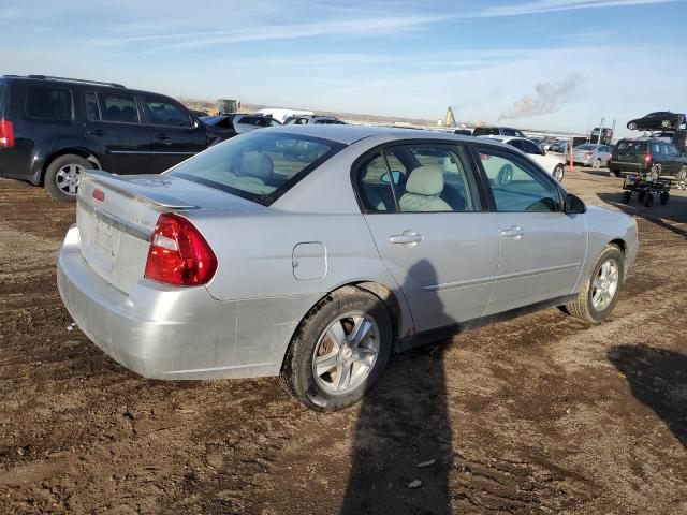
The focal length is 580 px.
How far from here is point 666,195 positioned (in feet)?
49.7

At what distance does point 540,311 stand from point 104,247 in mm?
3649

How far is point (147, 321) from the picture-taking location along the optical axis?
2.65m

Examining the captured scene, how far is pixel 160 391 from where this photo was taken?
11.2 ft

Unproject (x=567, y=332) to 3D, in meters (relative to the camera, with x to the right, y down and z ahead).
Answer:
(1.92, 0.64, 4.99)

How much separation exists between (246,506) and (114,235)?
151 cm

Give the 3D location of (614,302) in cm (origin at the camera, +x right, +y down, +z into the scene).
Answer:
(253, 42, 542)

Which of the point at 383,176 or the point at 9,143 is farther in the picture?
the point at 9,143

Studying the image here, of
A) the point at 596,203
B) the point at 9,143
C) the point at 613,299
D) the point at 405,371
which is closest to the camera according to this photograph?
the point at 405,371

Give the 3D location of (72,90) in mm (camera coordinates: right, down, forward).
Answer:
(-4114, -2533, 8828)

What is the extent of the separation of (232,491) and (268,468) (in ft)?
0.82

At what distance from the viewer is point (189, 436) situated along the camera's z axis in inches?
118

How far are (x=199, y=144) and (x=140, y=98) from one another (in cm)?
123

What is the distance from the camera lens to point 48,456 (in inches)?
107

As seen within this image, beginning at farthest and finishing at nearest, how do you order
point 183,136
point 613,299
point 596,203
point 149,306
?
point 596,203
point 183,136
point 613,299
point 149,306

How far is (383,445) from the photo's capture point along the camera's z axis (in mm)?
3045

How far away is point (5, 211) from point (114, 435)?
645cm

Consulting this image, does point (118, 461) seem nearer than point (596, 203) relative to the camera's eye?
Yes

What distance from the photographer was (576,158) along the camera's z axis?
3141 centimetres

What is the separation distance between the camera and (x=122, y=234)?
294 centimetres

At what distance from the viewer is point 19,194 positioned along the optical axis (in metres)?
9.53

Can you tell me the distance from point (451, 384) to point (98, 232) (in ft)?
7.72

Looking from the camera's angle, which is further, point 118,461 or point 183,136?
point 183,136
